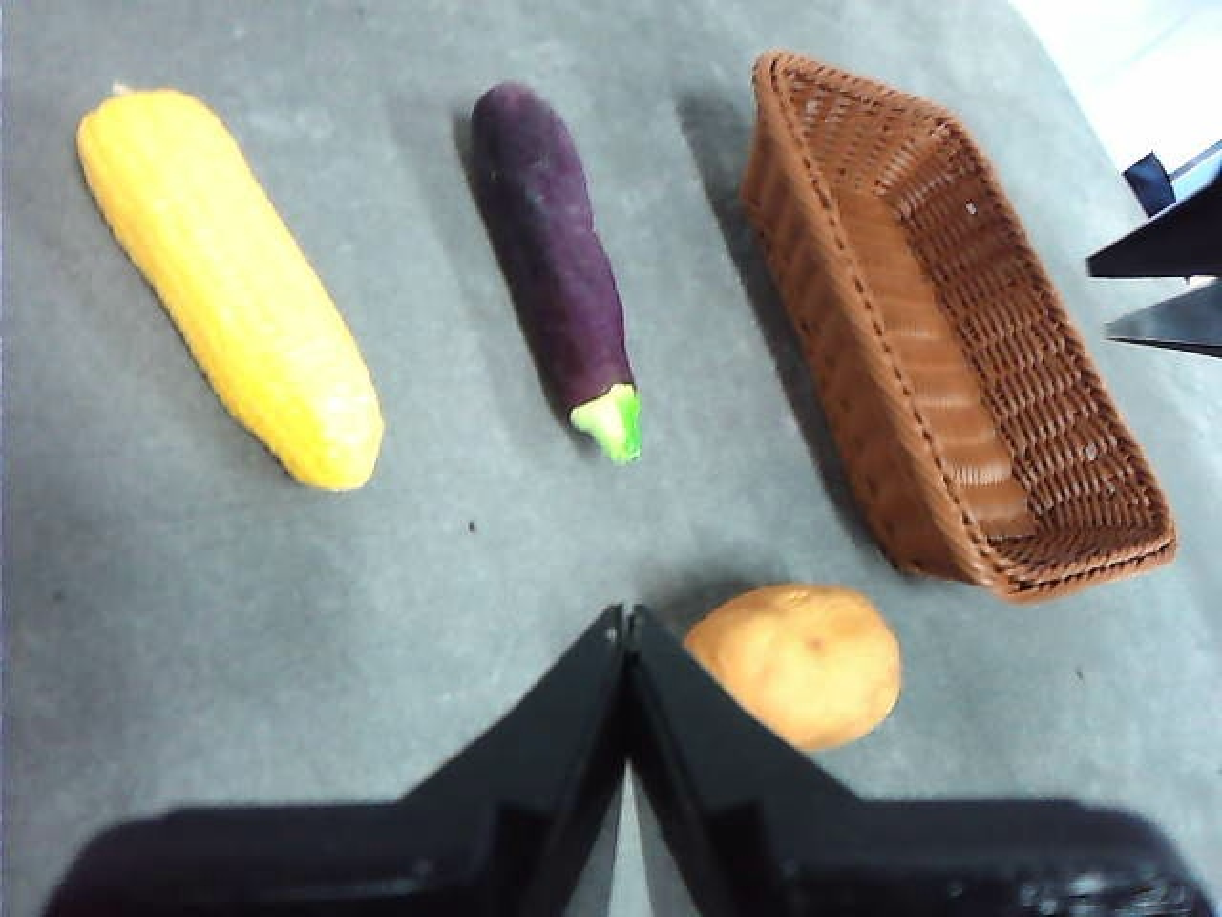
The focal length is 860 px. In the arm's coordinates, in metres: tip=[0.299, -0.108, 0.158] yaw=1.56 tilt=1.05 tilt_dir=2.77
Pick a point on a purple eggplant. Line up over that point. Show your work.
Purple eggplant: at (556, 260)
Spot straight below the gripper: (347, 816)
Gap right in the image ≈ 0.033 m
Gap up in the image ≈ 0.195 m
Image right, in the arm's axes = (cos(yaw), sin(yaw)) = (cos(1.56), sin(1.56)) = (0.011, 1.000)
Image up, in the arm's axes = (-sin(yaw), cos(yaw)) = (-1.000, 0.011)
Move = gap right · image right + gap up · image up = 0.033 · (0.011, 1.000) + 0.195 · (-1.000, 0.011) = (-0.195, 0.035) m
New position = tip + move = (0.299, -0.108) + (-0.195, 0.035) = (0.104, -0.073) m
Length of the move = √((-0.195)² + 0.035²) = 0.198 m
Lined up before moving (within 0.02 m)? 0.198 ≥ 0.02, so no
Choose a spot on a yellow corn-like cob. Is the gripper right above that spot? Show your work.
Yellow corn-like cob: at (230, 289)
Spot straight below the gripper: (347, 816)
Gap right in the image ≈ -0.068 m
Gap up in the image ≈ 0.127 m
Image right, in the arm's axes = (cos(yaw), sin(yaw)) = (cos(1.56), sin(1.56)) = (0.011, 1.000)
Image up, in the arm's axes = (-sin(yaw), cos(yaw)) = (-1.000, 0.011)
Move = gap right · image right + gap up · image up = -0.068 · (0.011, 1.000) + 0.127 · (-1.000, 0.011) = (-0.128, -0.067) m
New position = tip + move = (0.299, -0.108) + (-0.128, -0.067) = (0.171, -0.175) m
Length of the move = √((-0.128)² + (-0.067)²) = 0.144 m
Lined up (within 0.02 m)? 0.144 ≥ 0.02, so no
